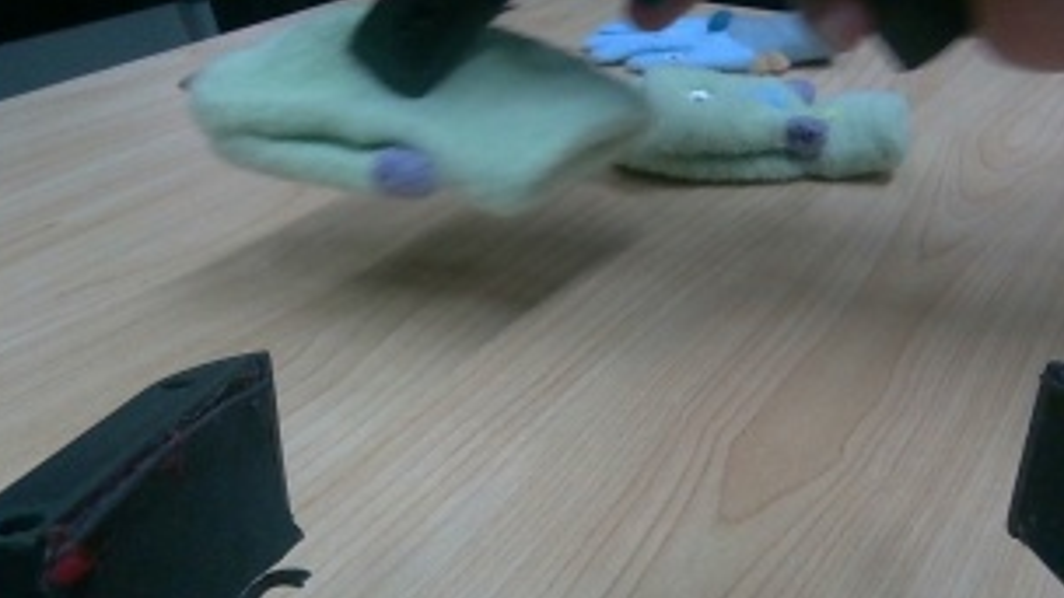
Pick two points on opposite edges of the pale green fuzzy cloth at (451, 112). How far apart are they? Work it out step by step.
True size ≈ 11.7 cm
Endpoints: (198, 74), (627, 140)
Size in the image = sqrt((627 - 198)^2 + (140 - 74)^2) = 434 px
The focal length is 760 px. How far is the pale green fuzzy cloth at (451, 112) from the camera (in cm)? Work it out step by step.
Distance from the camera = focal length * true size / size in the image = 760 * 11.7 / 434 = 20.5 cm
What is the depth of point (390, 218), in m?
0.281
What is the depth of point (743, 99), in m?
0.288
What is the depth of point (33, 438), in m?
0.195
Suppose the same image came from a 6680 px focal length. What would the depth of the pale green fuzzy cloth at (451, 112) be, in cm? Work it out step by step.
Distance from the camera = focal length * true size / size in the image = 6680 * 11.7 / 434 = 180.1 cm
